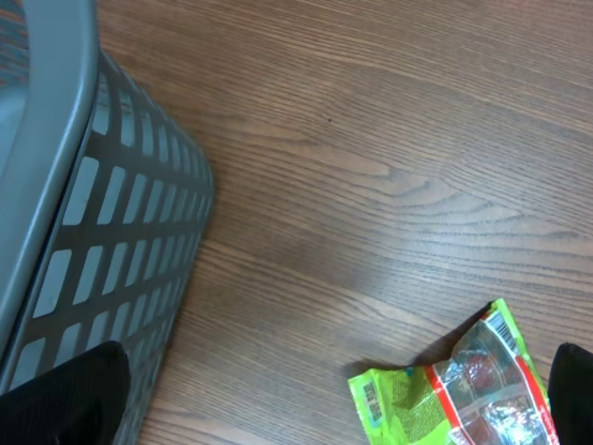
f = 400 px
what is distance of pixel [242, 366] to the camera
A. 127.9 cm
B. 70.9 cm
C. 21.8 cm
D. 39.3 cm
D.
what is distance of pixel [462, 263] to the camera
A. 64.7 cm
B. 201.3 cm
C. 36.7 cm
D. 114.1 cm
C.
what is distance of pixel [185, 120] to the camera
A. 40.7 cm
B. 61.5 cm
A.
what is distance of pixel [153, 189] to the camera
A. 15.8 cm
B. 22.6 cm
B.
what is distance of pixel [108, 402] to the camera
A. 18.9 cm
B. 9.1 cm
B.
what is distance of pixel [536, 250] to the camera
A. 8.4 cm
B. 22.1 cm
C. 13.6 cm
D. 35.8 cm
D.
